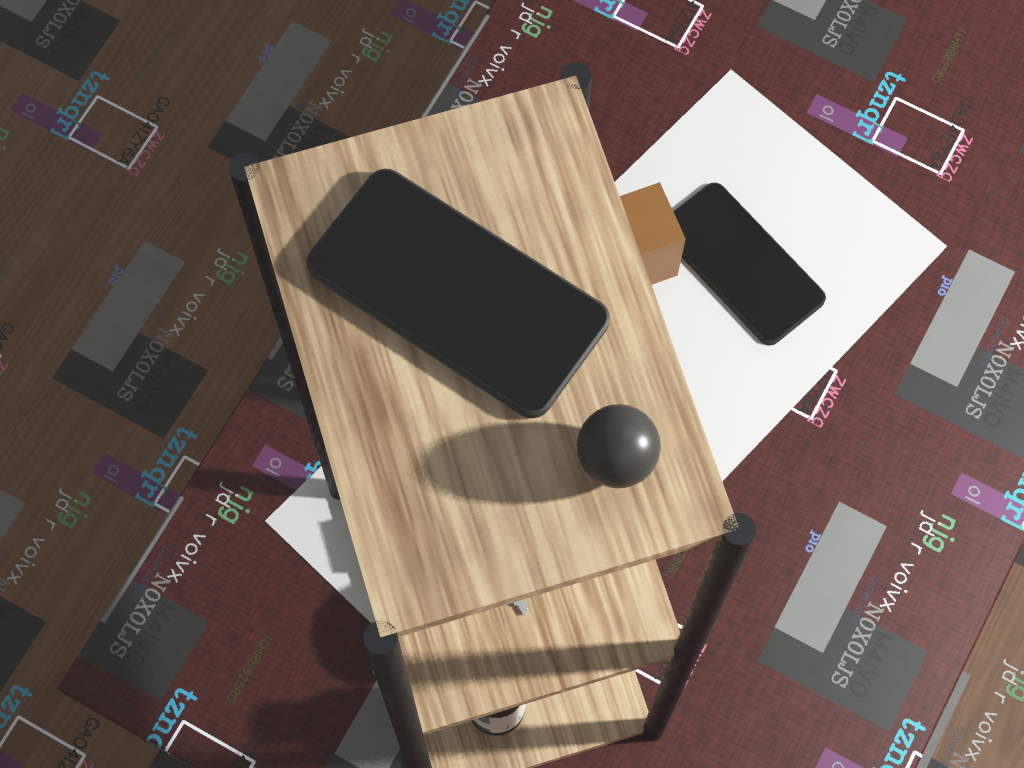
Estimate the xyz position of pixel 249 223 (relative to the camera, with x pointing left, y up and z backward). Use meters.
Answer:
(0.151, 0.092, -1.104)

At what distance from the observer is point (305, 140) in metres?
2.64

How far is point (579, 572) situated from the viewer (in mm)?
975

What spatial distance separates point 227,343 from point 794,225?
1036 mm

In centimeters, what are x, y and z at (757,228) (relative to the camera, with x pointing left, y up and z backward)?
(-22.0, 13.9, -171.6)

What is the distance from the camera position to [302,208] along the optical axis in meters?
1.04

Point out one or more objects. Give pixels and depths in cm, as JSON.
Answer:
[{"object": "ball", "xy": [618, 446], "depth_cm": 95.4}]

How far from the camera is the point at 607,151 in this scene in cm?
175.2

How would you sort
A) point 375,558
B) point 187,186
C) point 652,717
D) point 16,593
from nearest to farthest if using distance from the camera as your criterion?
point 375,558 → point 652,717 → point 16,593 → point 187,186

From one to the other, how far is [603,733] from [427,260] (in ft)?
2.14

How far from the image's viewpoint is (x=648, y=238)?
5.360 ft

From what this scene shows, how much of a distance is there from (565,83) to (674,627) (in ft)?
1.31

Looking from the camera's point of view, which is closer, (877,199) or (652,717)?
(652,717)

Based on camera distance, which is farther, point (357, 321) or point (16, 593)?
point (16, 593)

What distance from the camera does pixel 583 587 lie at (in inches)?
50.69

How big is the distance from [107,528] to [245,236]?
0.44 m

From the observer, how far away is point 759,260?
1.71 meters

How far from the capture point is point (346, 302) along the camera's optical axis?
102.4 centimetres
